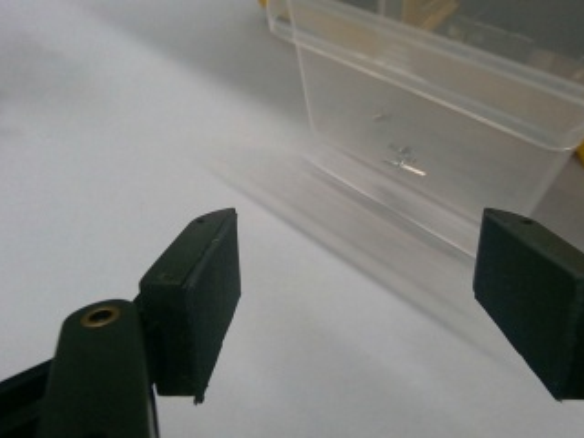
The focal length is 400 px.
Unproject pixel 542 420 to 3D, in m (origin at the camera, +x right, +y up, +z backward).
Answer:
(0.097, -0.078, -0.146)

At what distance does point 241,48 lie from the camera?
1.007 ft

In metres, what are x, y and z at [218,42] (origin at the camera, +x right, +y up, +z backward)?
(-0.057, 0.138, -0.315)

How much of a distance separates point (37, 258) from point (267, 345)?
0.458 feet

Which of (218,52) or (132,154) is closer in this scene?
(132,154)

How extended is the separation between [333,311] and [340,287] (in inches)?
0.48

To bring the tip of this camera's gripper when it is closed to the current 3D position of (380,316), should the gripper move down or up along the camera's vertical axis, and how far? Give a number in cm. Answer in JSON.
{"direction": "down", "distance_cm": 3.8}

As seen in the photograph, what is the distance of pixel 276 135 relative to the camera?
9.86 inches

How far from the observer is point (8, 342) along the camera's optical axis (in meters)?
0.199

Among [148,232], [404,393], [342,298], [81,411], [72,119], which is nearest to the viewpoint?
[81,411]

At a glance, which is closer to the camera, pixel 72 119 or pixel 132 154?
pixel 132 154

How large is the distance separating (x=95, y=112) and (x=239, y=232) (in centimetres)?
15.6

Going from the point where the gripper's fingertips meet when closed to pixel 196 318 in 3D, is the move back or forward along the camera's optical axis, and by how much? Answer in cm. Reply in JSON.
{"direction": "back", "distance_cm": 4.0}

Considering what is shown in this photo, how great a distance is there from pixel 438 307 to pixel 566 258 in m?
0.111

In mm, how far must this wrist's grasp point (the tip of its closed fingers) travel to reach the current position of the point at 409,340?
83

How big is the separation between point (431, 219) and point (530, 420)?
0.097 m

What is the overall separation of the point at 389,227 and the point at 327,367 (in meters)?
0.077

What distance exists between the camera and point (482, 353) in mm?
163

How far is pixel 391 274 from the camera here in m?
0.188

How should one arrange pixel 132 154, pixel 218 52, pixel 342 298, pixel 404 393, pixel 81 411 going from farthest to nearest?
pixel 218 52
pixel 132 154
pixel 342 298
pixel 404 393
pixel 81 411

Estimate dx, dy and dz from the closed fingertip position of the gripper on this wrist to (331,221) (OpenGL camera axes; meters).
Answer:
(0.004, 0.005, -0.098)

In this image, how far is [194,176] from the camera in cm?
24.1

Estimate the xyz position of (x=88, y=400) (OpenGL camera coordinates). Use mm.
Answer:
(-26, -23, -52)

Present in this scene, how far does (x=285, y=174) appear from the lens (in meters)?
0.232

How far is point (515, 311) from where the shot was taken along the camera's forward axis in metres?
0.082

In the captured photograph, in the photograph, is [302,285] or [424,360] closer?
[424,360]

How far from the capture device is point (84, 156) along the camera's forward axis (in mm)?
265
